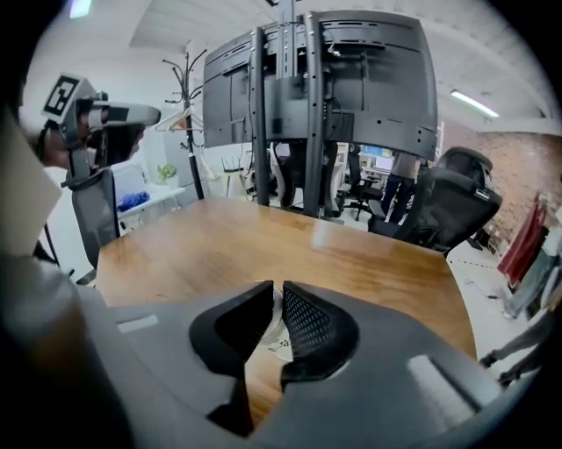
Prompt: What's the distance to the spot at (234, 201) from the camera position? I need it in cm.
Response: 57.0cm

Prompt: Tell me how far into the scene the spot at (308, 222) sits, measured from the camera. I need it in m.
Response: 0.400m

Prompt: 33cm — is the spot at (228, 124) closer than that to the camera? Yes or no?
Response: no

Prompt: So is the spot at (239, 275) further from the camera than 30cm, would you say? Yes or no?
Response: no

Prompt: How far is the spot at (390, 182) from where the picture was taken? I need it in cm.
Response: 146.0cm

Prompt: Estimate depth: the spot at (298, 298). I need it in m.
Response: 0.085m

